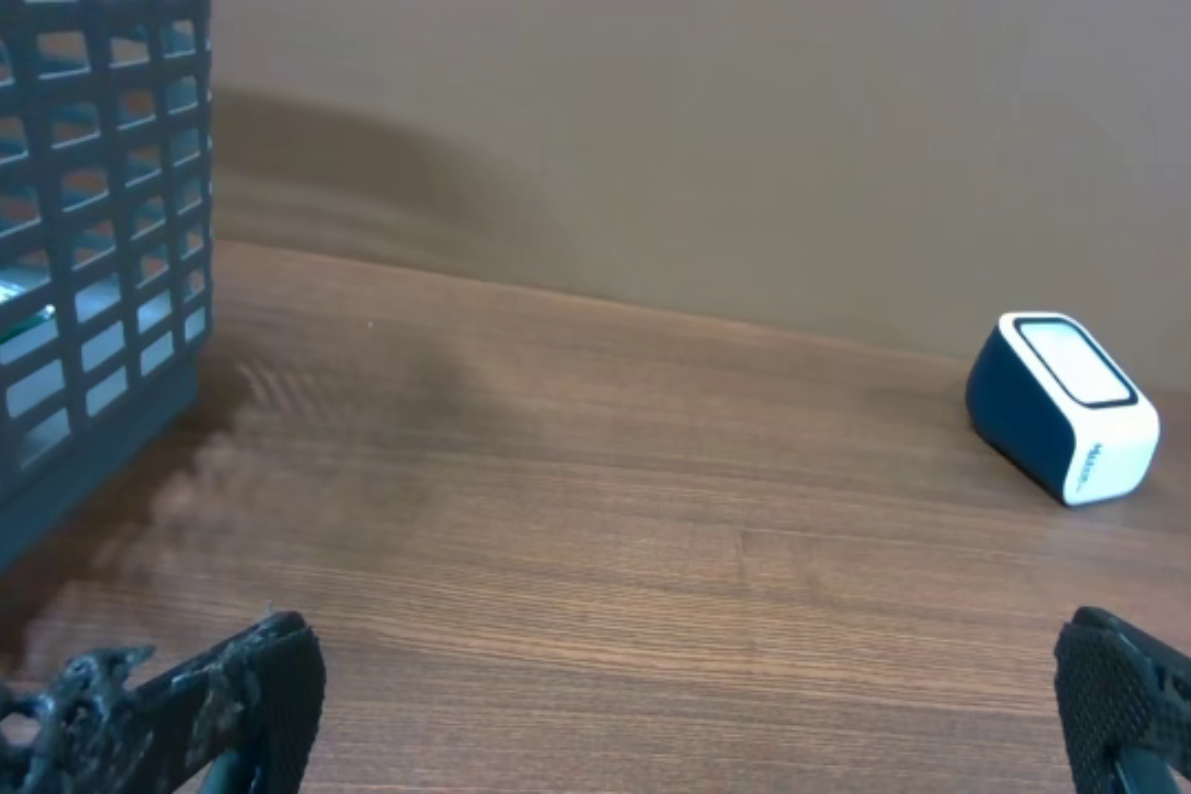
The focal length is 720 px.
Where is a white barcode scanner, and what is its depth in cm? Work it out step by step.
Pixel: (1061, 411)
Opposite edges: (985, 344), (1144, 473)
Size in pixels = sqrt((1144 - 985)^2 + (473 - 344)^2) = 205 px
Physical size: about 13.4 cm
Distance = focal length * physical size / size in pixels = 720 * 13.4 / 205 = 47.1 cm
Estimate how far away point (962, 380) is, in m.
0.611
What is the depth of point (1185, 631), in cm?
38.3
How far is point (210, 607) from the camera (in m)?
0.274
